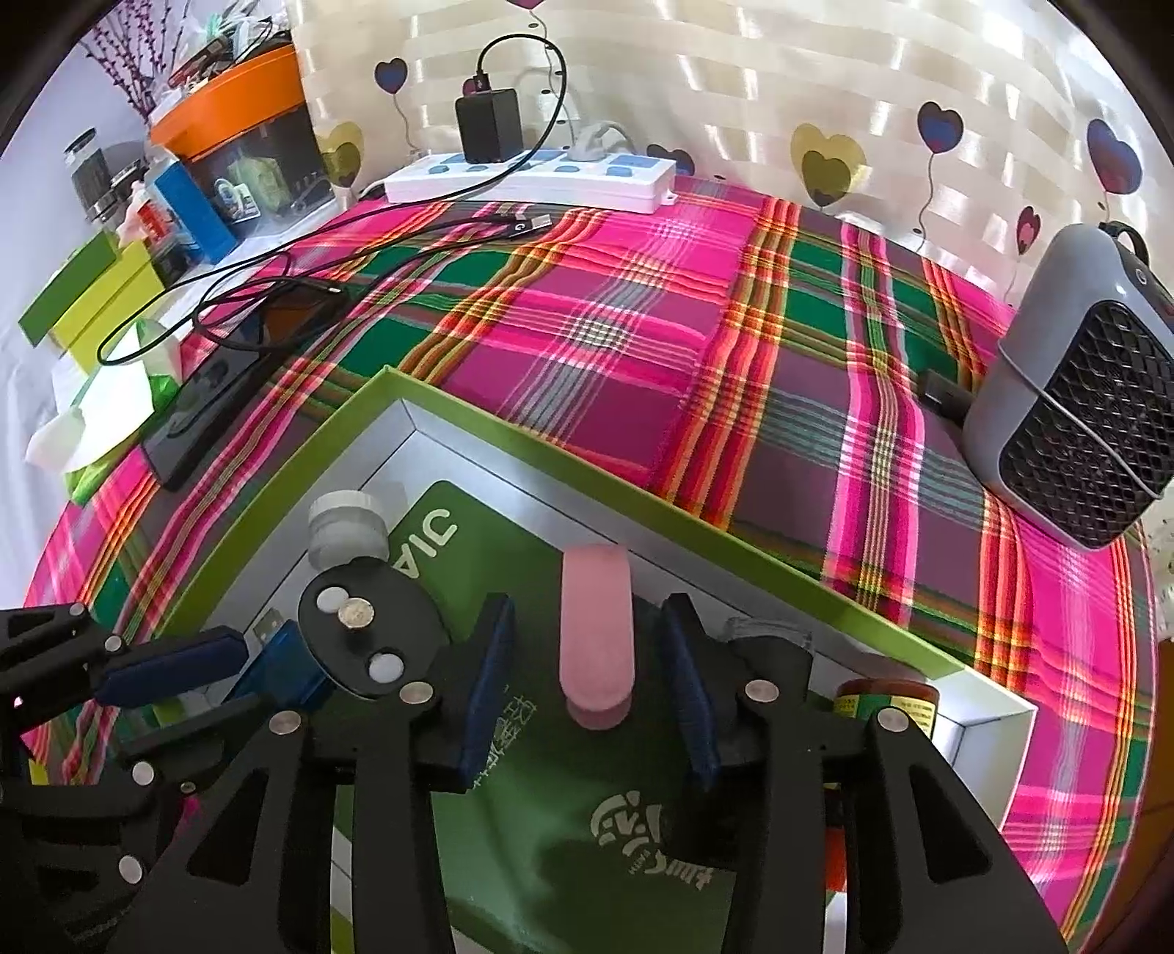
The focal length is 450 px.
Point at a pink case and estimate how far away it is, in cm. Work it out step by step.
Location: (596, 641)
Edges: (560, 637), (633, 637)
Size in the image = 633 - 560 = 73 px
True size: about 1.8 cm
Distance from the camera = focal length * true size / size in the image = 450 * 1.8 / 73 = 11.1 cm
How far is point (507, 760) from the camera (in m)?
0.11
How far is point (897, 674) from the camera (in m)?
0.10
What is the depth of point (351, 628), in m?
0.11
